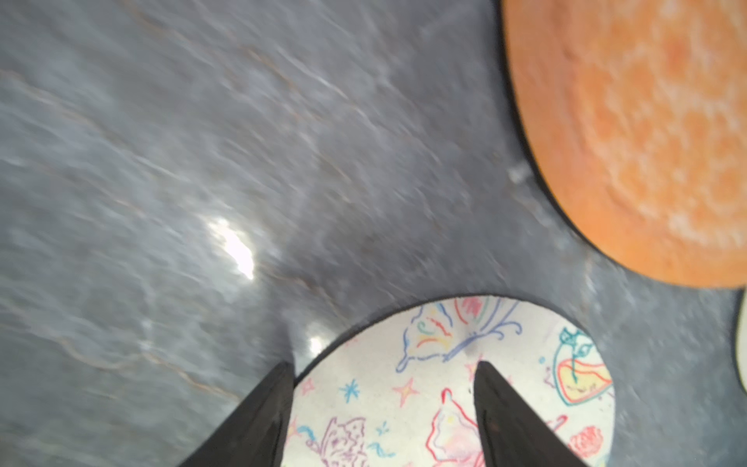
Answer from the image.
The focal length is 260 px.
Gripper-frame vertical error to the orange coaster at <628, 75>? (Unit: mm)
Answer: Up by 92 mm
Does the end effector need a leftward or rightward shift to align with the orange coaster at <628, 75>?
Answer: Right
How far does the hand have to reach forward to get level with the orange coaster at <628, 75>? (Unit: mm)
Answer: 37 mm
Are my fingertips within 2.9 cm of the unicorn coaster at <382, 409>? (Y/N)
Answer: Y
